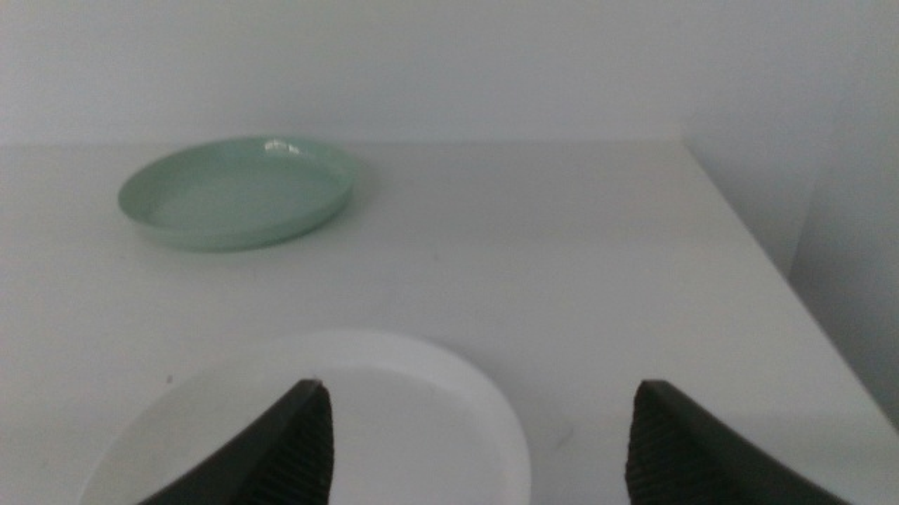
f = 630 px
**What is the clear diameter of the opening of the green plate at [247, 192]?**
17.5 cm.

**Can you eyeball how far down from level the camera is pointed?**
31°.

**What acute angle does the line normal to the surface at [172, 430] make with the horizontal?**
63°.

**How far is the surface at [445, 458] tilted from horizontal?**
1°.

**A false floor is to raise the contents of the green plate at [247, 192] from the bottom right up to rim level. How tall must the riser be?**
1.6 cm.

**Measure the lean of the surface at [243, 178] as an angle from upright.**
89°.

